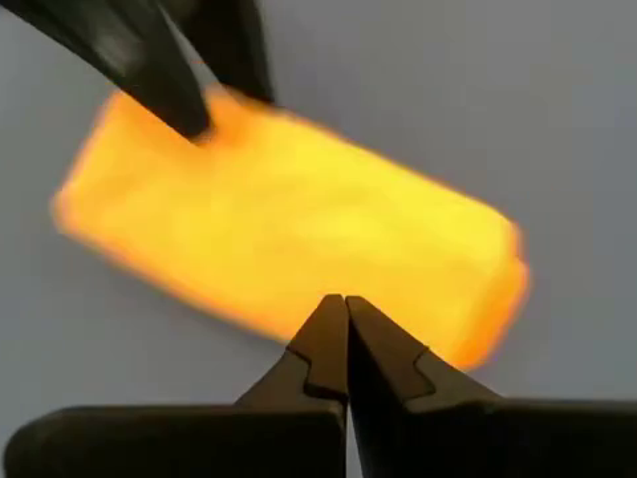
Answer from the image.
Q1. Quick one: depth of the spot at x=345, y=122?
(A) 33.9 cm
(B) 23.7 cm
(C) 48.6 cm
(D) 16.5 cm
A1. (B)

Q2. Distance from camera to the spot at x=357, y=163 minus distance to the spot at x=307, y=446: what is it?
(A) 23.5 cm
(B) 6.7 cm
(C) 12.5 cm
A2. (C)

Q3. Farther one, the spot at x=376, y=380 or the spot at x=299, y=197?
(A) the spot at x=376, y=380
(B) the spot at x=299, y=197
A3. (B)

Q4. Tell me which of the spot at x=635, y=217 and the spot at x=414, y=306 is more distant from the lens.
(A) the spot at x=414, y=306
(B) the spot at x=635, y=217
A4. (B)

